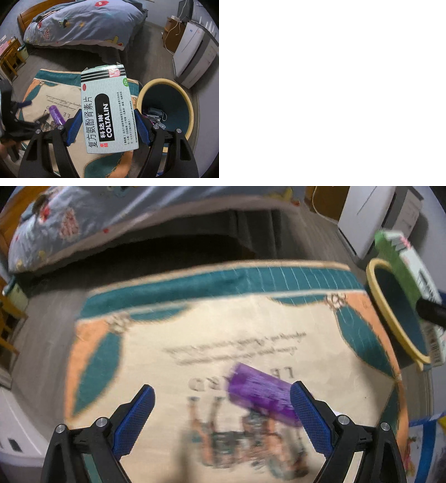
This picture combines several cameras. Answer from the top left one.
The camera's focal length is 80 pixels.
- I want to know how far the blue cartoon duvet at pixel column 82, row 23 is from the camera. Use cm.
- Around 34.1 cm
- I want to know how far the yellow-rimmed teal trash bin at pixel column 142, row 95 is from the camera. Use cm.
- Around 23.1 cm
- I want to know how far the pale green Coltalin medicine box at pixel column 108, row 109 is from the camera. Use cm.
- Around 10.3 cm
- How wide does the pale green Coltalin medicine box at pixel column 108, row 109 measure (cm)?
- Around 6.7 cm
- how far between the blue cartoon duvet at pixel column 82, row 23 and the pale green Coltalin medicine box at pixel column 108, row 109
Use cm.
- Around 47.9 cm
